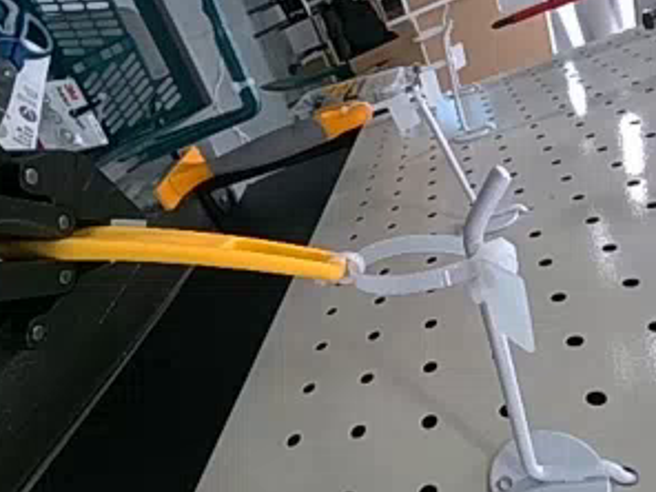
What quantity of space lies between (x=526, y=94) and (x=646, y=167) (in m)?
0.238

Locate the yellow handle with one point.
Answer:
(205, 251)

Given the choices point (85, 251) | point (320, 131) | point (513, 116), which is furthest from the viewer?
point (513, 116)

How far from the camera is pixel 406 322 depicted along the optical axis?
0.782ft

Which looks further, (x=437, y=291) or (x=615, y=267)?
(x=437, y=291)

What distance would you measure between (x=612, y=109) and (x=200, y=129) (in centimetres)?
32.1

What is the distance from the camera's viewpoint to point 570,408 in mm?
161

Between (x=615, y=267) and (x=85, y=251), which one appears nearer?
(x=85, y=251)

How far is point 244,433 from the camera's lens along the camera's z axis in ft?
0.714

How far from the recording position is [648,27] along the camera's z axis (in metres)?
0.222

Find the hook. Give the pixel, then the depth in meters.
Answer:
[515, 388], 0.124 meters

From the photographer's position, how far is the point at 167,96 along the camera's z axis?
0.538 metres

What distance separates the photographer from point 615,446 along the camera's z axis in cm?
14.4

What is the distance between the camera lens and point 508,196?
0.310 meters

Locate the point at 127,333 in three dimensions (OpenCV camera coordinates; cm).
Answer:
(-22.2, 9.7, 53.7)

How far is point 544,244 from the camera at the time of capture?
249mm

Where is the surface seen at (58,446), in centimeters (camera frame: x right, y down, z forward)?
(-23.8, 17.7, 42.8)

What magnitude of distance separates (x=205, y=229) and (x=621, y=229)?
0.577m

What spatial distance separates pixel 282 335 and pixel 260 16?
343.1 centimetres
